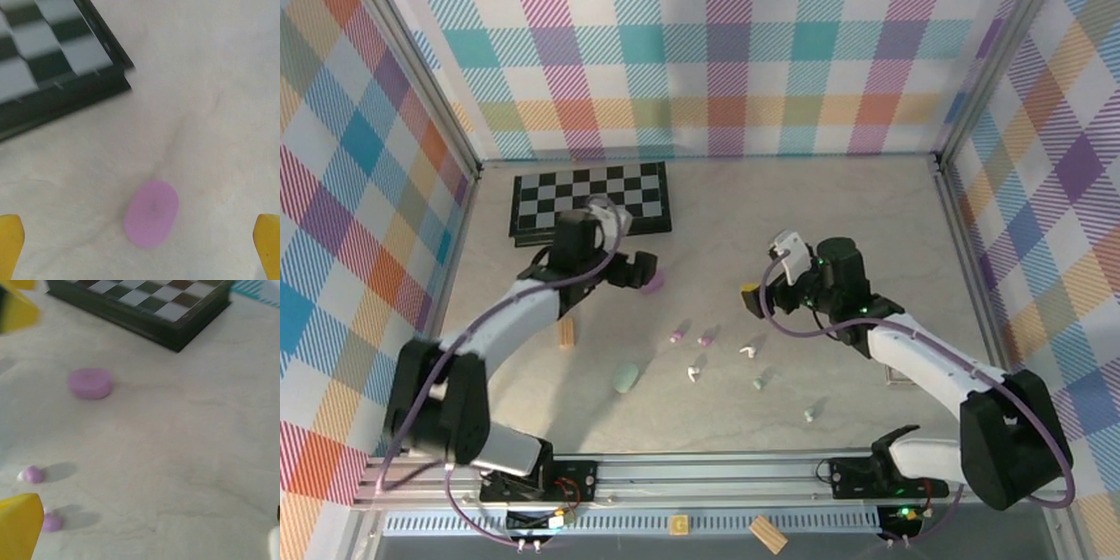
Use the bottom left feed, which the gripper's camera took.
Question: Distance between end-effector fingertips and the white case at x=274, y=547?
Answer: 16.7 centimetres.

